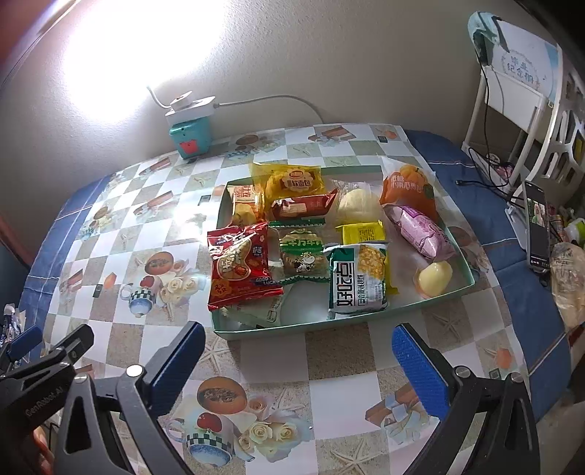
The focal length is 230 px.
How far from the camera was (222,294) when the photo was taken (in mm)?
206

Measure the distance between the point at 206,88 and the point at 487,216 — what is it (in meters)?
0.645

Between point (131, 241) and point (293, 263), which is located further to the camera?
point (131, 241)

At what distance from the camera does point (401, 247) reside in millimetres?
271

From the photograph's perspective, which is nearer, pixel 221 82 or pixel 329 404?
pixel 329 404

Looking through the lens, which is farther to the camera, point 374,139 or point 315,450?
point 374,139

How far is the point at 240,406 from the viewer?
17.9cm

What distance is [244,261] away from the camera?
21.5cm

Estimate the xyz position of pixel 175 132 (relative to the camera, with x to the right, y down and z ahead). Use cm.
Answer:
(-26.4, -27.3, 38.4)

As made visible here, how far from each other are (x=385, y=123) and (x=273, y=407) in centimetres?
60.5

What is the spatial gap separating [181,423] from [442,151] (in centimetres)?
70.2

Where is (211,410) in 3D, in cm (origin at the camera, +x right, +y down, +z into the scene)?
(-8.5, 15.3, 17.5)

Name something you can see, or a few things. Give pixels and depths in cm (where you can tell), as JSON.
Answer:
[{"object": "yellow heart label", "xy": [243, 269], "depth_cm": 20.6}, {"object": "pink wrapped bun", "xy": [421, 230], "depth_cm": 22.9}, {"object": "stand", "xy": [517, 228]}, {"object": "yellow bread packet", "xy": [293, 181], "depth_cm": 28.0}, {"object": "shallow pale green cardboard tray", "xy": [366, 316], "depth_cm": 19.9}]

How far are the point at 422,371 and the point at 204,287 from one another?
24.8 cm

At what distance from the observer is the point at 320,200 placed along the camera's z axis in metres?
0.265

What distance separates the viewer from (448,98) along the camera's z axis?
39.5 centimetres

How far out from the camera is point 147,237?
31.5 centimetres

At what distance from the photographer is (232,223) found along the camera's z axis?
10.27 inches
